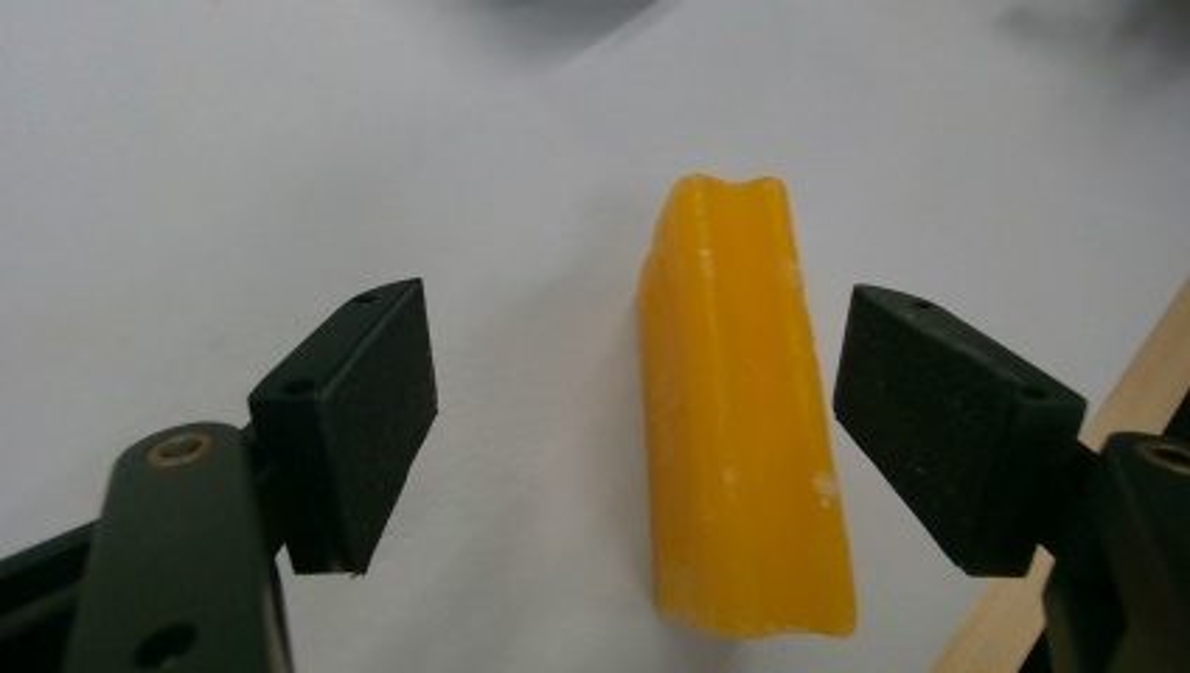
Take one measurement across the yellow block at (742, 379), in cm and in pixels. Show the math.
Actual size: about 10.3 cm
Opposite edges: (731, 184), (758, 637)
Size in the image = sqrt((758 - 731)^2 + (637 - 184)^2) = 454 px
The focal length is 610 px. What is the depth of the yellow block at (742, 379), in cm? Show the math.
Distance = focal length * actual size / size in the image = 610 * 10.3 / 454 = 13.8 cm
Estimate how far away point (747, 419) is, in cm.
13.4
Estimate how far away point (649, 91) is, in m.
0.24
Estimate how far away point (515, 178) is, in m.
0.22
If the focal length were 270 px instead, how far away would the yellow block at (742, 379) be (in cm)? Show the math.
Distance = focal length * actual size / size in the image = 270 * 10.3 / 454 = 6.1 cm
